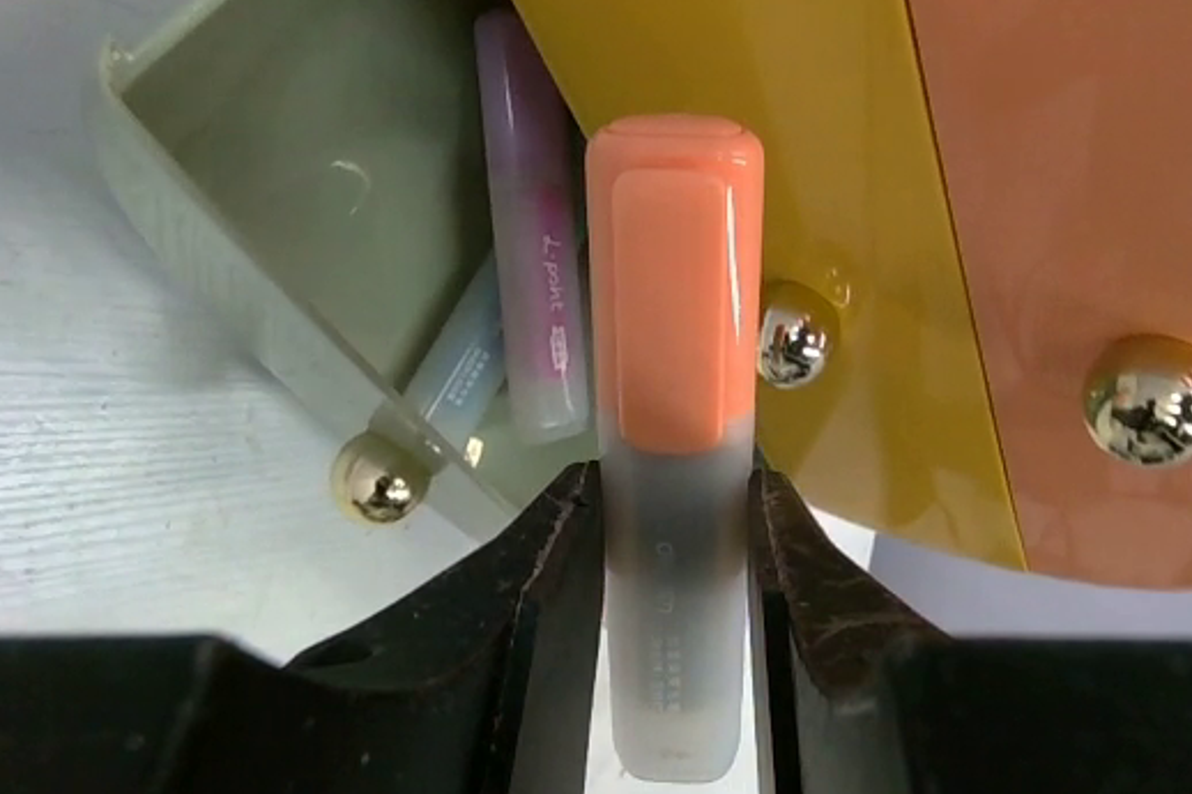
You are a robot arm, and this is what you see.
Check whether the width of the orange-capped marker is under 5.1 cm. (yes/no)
yes
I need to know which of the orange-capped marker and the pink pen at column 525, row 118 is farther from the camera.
the pink pen
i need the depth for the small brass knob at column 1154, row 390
It's 15.1 cm away.
